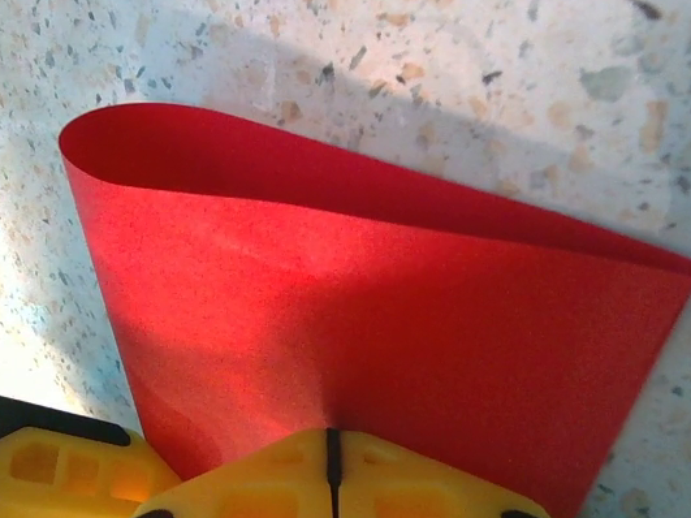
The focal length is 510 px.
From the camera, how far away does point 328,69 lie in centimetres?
7.2

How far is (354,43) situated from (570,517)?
7.2 centimetres

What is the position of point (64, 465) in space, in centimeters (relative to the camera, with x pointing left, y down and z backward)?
(6.6, 4.8, -11.5)

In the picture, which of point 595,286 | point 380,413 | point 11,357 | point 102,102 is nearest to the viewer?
point 595,286

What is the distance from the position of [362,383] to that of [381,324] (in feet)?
0.04

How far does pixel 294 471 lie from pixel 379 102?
0.05 metres

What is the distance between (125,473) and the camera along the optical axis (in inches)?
4.89

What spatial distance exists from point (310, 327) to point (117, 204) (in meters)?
0.04

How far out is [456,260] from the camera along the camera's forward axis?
0.07 m

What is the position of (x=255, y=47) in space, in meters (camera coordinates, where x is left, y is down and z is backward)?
(0.014, -0.032, -0.078)

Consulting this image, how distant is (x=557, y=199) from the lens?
0.06 meters

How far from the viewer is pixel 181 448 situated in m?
0.12

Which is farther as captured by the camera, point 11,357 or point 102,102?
point 11,357

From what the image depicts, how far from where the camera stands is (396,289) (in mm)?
73

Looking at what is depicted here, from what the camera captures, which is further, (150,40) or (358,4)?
(150,40)

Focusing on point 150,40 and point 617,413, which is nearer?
point 617,413

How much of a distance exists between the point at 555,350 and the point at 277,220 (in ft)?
0.14

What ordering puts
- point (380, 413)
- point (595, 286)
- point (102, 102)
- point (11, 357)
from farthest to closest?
point (11, 357) > point (102, 102) > point (380, 413) > point (595, 286)

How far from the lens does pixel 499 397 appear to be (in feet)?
0.23

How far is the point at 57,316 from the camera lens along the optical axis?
5.85 inches

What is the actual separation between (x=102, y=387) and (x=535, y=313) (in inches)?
5.09

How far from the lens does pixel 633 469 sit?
0.06m

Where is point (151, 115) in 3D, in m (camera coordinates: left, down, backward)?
(0.035, -0.026, -0.092)
